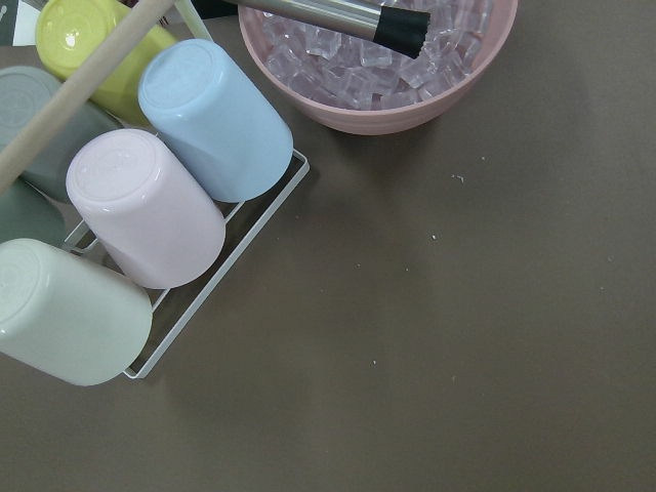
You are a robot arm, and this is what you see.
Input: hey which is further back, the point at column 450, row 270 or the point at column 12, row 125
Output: point at column 450, row 270
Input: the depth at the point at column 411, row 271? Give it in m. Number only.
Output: 0.391
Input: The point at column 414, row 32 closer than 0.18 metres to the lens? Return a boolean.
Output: false
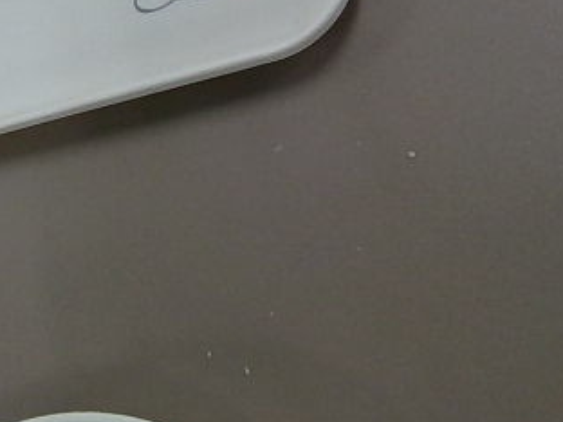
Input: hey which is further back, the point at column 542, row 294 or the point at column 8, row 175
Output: point at column 8, row 175
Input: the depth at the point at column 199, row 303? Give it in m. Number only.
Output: 0.287
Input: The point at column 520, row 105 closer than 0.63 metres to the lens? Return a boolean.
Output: true
